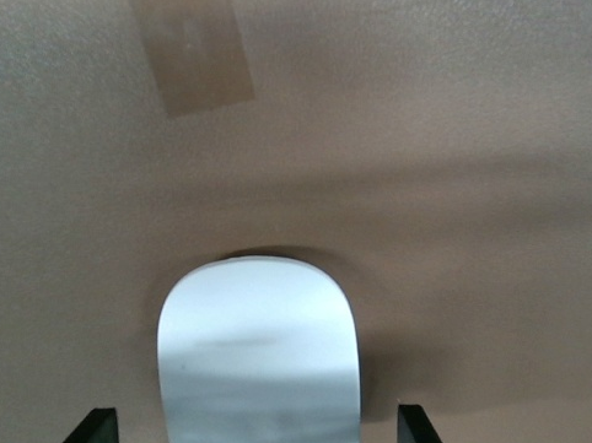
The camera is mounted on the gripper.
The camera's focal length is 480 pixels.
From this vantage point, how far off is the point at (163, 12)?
119 mm
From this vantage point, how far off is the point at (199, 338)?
136 mm
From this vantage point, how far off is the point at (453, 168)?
133 mm
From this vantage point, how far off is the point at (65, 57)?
123 mm
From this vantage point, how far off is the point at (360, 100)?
127 mm
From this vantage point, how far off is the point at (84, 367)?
159 mm
